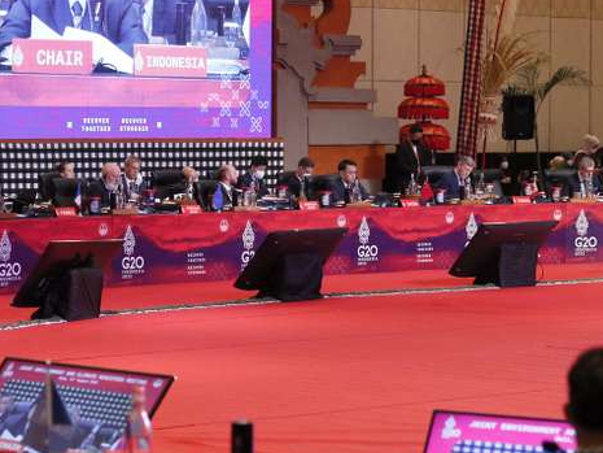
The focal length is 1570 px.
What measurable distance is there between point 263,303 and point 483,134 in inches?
333

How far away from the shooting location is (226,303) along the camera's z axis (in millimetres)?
12307

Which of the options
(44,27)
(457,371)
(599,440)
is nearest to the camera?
(599,440)

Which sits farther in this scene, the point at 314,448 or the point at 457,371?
the point at 457,371

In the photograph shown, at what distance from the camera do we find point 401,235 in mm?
14581

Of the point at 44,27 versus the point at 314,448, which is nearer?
the point at 314,448

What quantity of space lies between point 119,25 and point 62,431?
12667 mm

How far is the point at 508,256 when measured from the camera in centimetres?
1371

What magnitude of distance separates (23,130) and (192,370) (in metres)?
7.73

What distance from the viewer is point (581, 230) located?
15.5 meters

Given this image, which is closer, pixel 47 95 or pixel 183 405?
pixel 183 405

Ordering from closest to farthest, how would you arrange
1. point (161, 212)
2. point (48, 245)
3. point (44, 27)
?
point (48, 245) < point (161, 212) < point (44, 27)

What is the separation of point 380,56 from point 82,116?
18.2ft

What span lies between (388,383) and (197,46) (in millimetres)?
9240

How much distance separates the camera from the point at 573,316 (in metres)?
11.7

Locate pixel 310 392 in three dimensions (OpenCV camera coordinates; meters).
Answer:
(0.05, 0.86, 8.13)

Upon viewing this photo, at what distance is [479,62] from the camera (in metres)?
19.1

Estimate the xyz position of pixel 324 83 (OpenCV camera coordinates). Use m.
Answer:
(0.27, -1.69, 18.68)

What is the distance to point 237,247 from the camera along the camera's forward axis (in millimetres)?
13571

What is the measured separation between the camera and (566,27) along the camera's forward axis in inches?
893

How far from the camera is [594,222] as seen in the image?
15541mm

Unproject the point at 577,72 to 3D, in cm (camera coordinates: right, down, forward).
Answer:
(377, -211, 2181)

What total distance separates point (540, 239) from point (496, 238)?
1.46 ft
